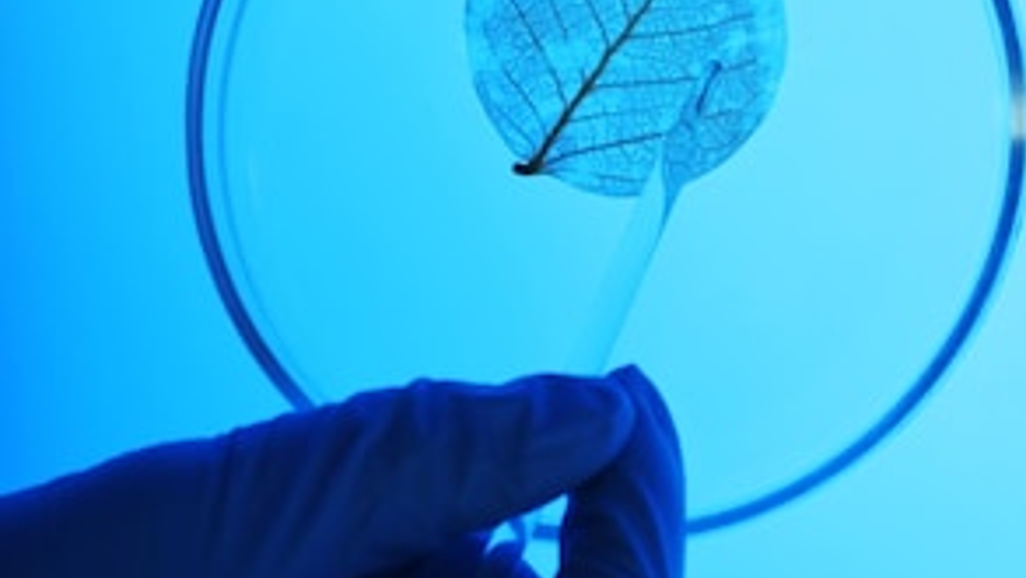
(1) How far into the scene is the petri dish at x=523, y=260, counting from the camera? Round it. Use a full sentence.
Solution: The petri dish at x=523, y=260 appears at a camera distance of 15 in.
